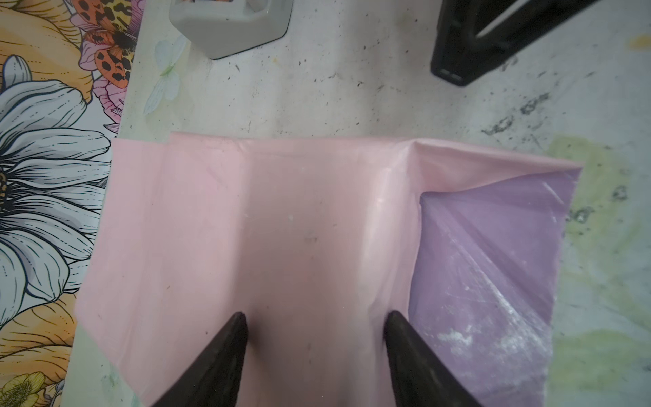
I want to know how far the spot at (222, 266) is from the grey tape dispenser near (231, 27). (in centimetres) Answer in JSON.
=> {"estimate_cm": 21.0}
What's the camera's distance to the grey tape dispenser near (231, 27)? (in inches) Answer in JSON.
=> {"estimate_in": 8.3}
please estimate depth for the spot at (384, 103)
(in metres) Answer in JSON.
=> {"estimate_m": 0.158}
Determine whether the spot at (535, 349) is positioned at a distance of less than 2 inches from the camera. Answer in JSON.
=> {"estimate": false}
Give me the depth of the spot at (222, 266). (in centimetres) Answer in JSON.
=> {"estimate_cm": 10.2}
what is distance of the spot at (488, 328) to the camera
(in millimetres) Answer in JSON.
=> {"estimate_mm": 110}
